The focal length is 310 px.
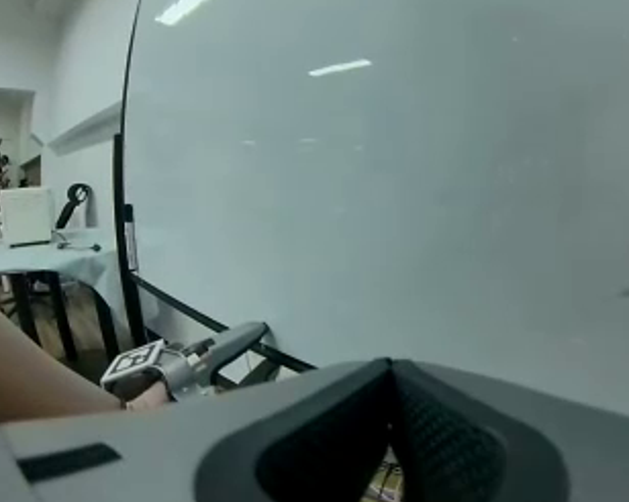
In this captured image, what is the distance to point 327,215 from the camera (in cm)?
31.7

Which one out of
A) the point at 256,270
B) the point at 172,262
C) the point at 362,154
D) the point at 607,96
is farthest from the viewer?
the point at 172,262

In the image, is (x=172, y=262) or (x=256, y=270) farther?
(x=172, y=262)

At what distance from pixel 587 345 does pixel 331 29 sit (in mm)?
380

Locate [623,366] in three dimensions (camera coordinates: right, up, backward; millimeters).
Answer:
(241, -108, -168)

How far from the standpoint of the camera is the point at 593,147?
154mm

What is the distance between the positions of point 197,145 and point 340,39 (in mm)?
268

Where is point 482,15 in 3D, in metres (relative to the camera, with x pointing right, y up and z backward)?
(0.127, 0.189, -0.177)

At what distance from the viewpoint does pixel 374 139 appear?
0.265m

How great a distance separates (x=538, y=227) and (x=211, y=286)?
1.434ft

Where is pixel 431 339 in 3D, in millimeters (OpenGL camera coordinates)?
(107, -87, -274)

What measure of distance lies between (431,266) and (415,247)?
2.2 cm

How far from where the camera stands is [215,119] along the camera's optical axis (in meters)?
0.403

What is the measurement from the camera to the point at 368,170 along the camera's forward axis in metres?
0.276

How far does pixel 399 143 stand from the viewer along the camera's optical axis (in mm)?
251

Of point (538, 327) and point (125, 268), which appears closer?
point (538, 327)

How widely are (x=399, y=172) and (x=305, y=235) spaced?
0.130 m

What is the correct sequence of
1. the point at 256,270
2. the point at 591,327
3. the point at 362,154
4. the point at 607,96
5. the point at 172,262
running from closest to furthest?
the point at 607,96, the point at 591,327, the point at 362,154, the point at 256,270, the point at 172,262

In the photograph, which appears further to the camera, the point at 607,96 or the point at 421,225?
the point at 421,225

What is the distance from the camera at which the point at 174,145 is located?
18.86 inches

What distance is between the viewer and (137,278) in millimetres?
666

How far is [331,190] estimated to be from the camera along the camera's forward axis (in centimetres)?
30.7

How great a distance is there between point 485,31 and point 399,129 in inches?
4.40
